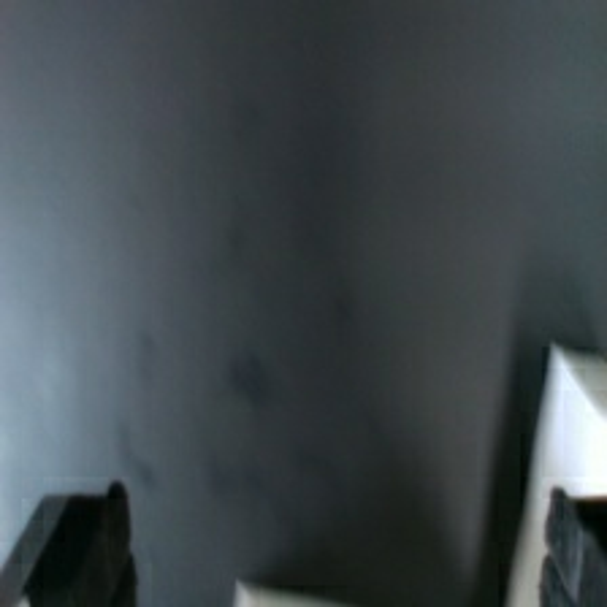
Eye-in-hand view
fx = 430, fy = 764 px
Input: Depth reading at the point at (564, 193)?
(a) 16.4 centimeters (b) 9.3 centimeters
Output: (a)
Input: Tell me how far into the scene the point at (256, 272) sits, measured from the camera.
(a) 24.6 centimeters (b) 17.2 centimeters (c) 8.4 centimeters (d) 12.1 centimeters
Output: (b)
Input: What's the camera's distance to the point at (315, 218)?
(a) 8.3 centimeters (b) 16.8 centimeters (c) 33.9 centimeters (d) 68.5 centimeters
Output: (b)
Input: How do the point at (275, 117) and the point at (150, 535) compare, which is closer to the camera?
(a) the point at (275, 117) (b) the point at (150, 535)
Output: (a)
